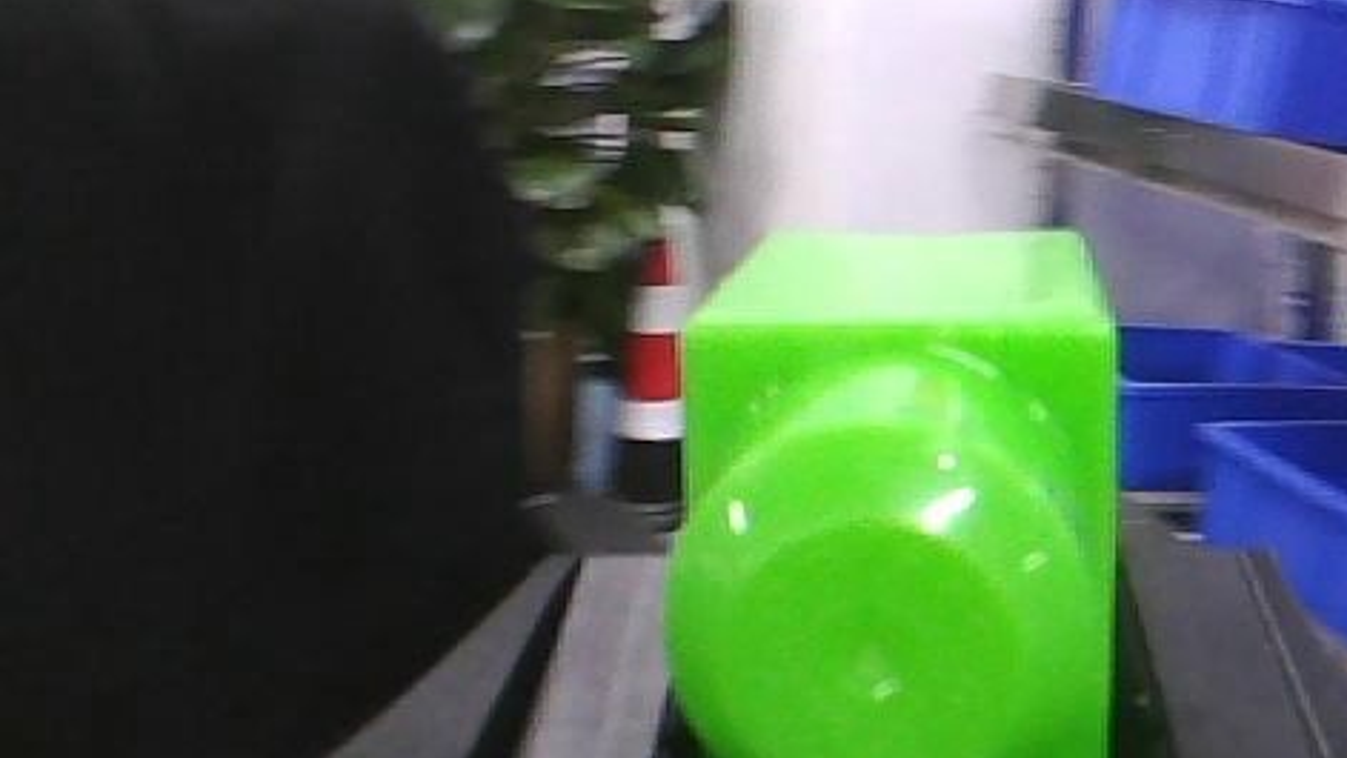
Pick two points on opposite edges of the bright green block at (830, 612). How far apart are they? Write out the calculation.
True size ≈ 2.7 cm
Opposite edges: (670, 612), (1113, 612)
Apparent size = 1113 - 670 = 443 px
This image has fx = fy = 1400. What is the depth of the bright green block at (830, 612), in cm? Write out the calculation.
Distance = focal length · true size / apparent size = 1400 · 2.7 / 443 = 8.5 cm
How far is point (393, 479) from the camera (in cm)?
121.6
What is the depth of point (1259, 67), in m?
1.694
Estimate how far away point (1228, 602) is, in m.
0.092
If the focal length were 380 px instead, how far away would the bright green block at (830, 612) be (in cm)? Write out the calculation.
Distance = focal length · true size / apparent size = 380 · 2.7 / 443 = 2.3 cm
